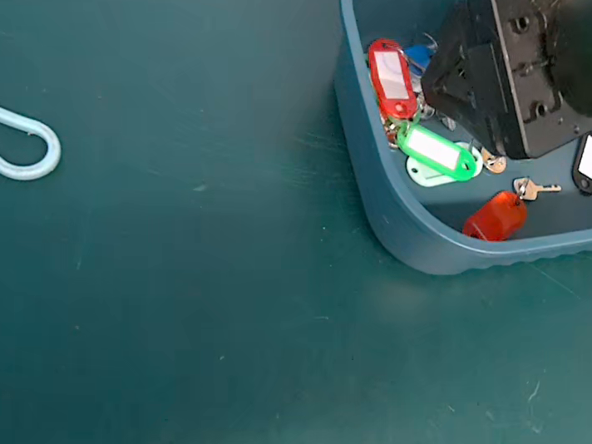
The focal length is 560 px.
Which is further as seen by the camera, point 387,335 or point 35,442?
point 387,335

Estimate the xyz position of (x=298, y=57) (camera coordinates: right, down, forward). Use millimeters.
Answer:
(4, -83, 315)

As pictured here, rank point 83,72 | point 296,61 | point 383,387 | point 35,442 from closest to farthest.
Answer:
point 35,442, point 383,387, point 83,72, point 296,61

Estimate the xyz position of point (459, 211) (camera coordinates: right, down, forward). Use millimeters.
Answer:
(89, -5, 295)

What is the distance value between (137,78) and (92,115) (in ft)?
0.086

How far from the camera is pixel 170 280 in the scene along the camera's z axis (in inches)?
10.45

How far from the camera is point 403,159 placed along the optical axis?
0.987 feet

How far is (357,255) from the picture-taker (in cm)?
28.1

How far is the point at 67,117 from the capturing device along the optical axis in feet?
0.932

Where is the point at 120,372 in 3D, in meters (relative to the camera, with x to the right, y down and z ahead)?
(-0.064, 0.056, 0.251)

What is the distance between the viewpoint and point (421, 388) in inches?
10.32

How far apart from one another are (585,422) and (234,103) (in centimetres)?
23.9

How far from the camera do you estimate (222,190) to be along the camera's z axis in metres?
0.282

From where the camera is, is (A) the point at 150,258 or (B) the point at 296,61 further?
(B) the point at 296,61

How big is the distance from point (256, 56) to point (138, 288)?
12.6 cm

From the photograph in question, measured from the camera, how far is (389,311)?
0.273 meters

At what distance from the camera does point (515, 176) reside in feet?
1.015

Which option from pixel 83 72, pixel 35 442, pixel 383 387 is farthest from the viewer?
pixel 83 72

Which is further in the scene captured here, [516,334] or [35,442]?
[516,334]

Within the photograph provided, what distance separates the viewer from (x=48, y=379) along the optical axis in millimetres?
247

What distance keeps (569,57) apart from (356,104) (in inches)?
3.85

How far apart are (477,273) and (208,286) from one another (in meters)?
0.133

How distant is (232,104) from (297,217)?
2.51 inches
